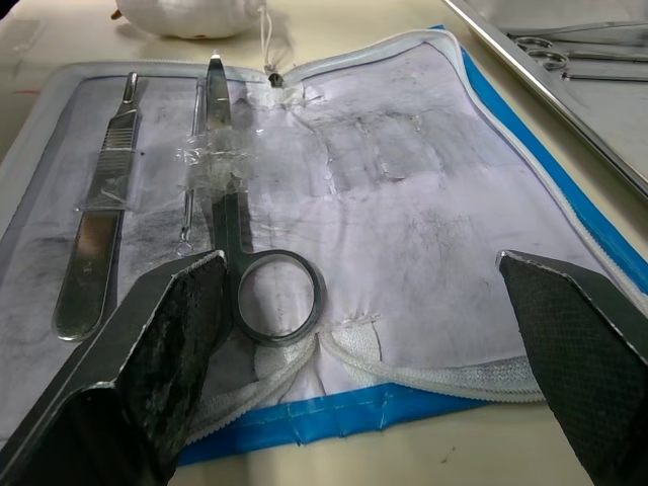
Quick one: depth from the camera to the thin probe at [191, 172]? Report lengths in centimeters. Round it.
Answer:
12 centimeters
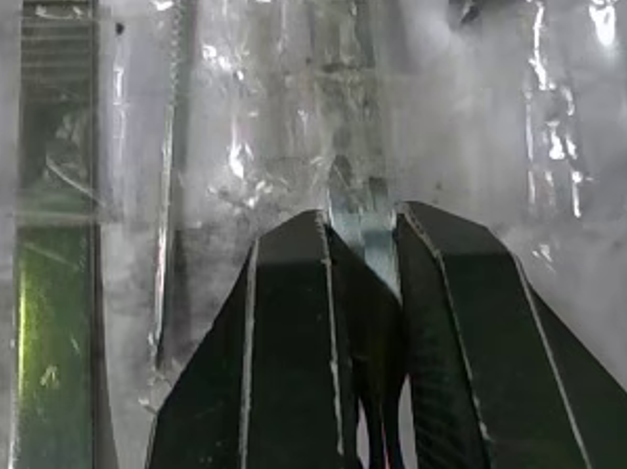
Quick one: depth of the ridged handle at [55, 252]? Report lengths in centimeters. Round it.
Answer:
11 centimeters
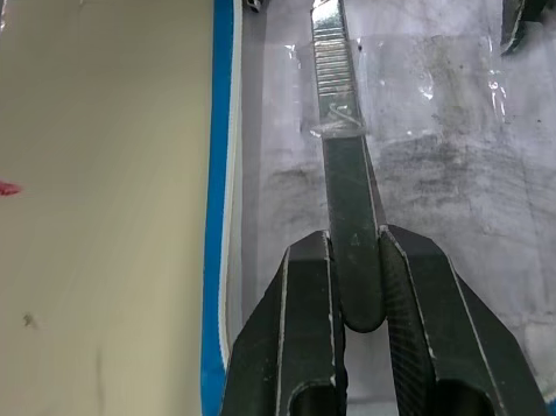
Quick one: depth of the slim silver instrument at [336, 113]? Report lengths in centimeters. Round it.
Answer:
11 centimeters
